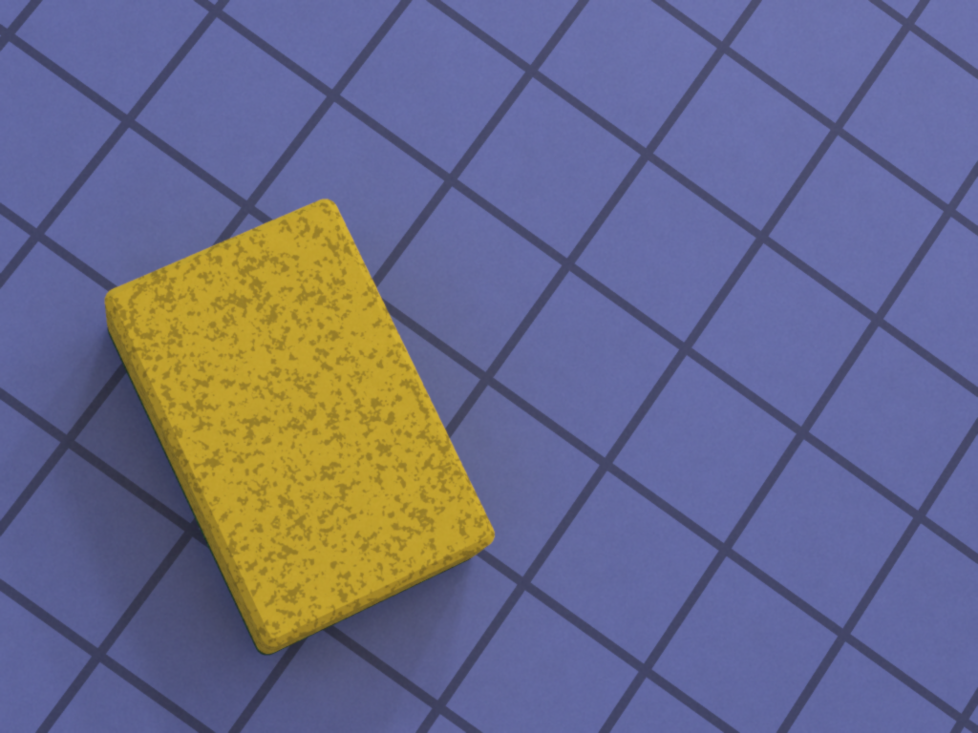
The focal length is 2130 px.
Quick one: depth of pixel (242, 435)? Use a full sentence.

The estimated depth of pixel (242, 435) from the camera is 545mm.

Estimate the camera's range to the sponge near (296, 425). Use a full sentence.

The sponge near (296, 425) is at a depth of 547mm.

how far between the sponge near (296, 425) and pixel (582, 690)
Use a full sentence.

The segment joining the sponge near (296, 425) and pixel (582, 690) has a length of 111mm.

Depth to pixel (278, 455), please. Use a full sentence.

Along the camera's viewing axis, pixel (278, 455) is 545mm out.

